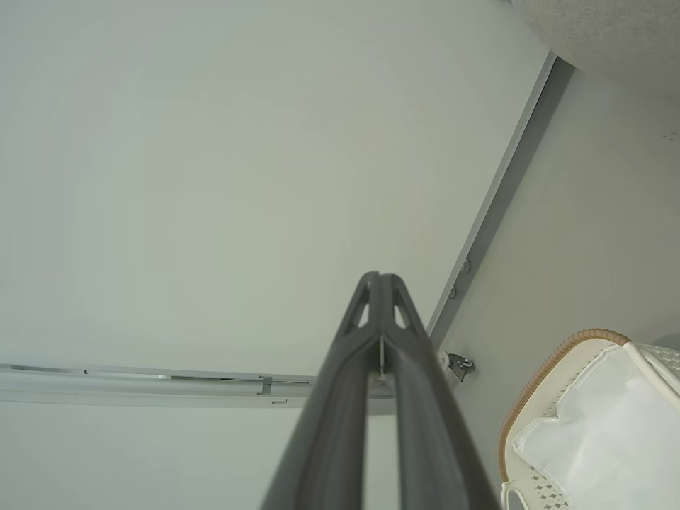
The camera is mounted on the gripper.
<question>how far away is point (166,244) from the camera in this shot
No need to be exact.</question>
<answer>Roughly 29 inches.</answer>
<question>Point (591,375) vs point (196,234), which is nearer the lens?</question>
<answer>Looks like point (591,375).</answer>
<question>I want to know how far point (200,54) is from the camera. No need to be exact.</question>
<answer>It's 22 inches away.</answer>
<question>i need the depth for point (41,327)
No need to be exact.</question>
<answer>Roughly 32 inches from the viewpoint.</answer>
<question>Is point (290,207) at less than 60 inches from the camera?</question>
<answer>Yes.</answer>
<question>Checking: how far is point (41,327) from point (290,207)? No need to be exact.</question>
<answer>Close to 25 inches.</answer>
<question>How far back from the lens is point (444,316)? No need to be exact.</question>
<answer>39 inches.</answer>
